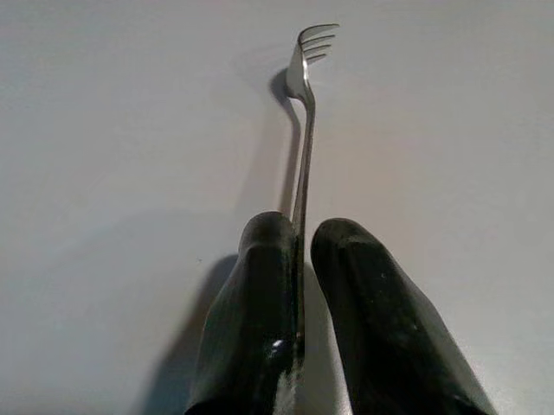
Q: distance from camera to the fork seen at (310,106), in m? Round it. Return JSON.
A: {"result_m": 0.16}
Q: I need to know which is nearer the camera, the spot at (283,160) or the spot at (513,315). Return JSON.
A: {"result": "spot at (513,315)"}
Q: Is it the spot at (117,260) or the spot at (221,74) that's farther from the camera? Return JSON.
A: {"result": "spot at (221,74)"}
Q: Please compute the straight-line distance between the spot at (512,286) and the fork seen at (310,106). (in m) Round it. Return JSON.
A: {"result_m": 0.11}
